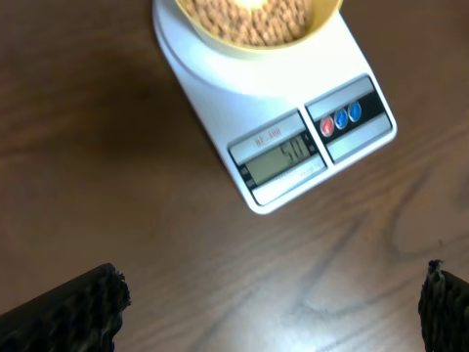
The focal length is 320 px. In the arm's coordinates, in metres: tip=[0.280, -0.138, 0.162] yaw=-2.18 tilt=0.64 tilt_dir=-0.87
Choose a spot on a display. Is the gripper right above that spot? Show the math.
Display: at (289, 153)
Where the gripper would land: (235, 248)
Error right in the picture ≈ 0.039 m
Error up in the picture ≈ 0.076 m
Picture right, in the arm's axes = (cos(yaw), sin(yaw)) = (cos(-2.18), sin(-2.18)) = (-0.572, -0.820)
Picture up, in the arm's axes = (-sin(yaw), cos(yaw)) = (0.820, -0.572)
Move = error right · picture right + error up · picture up = 0.039 · (-0.572, -0.820) + 0.076 · (0.820, -0.572) = (0.040, -0.075) m
New position = tip + move = (0.280, -0.138) + (0.040, -0.075) = (0.320, -0.213) m
Distance to move = √(0.040² + (-0.075)²) = 0.085 m
Lined up (within 0.02 m)? 0.085 ≥ 0.02, so no
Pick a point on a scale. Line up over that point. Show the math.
Scale: at (291, 109)
Where the gripper would land: (235, 248)
Error right in the picture ≈ 0.039 m
Error up in the picture ≈ 0.112 m
Picture right, in the arm's axes = (cos(yaw), sin(yaw)) = (cos(-2.18), sin(-2.18)) = (-0.572, -0.820)
Picture up, in the arm's axes = (-sin(yaw), cos(yaw)) = (0.820, -0.572)
Move = error right · picture right + error up · picture up = 0.039 · (-0.572, -0.820) + 0.112 · (0.820, -0.572) = (0.070, -0.096) m
New position = tip + move = (0.280, -0.138) + (0.070, -0.096) = (0.350, -0.234) m
Distance to move = √(0.070² + (-0.096)²) = 0.119 m
Lined up already (within 0.02 m)? 0.119 ≥ 0.02, so no
